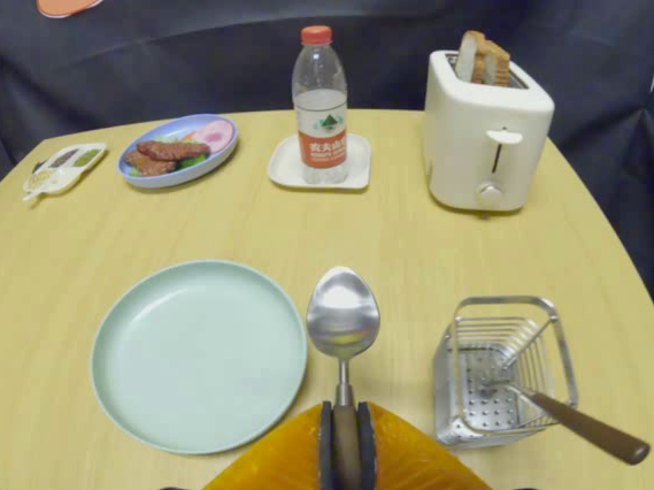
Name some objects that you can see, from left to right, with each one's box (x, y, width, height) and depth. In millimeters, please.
1. small white tray: [23, 143, 84, 58], 518 mm
2. light green plate: [91, 260, 216, 194], 302 mm
3. small white tray: [268, 133, 103, 57], 518 mm
4. plastic water bottle: [292, 25, 55, 159], 367 mm
5. white toaster: [423, 51, 131, 159], 358 mm
6. metal wire basket: [433, 296, 145, 150], 289 mm

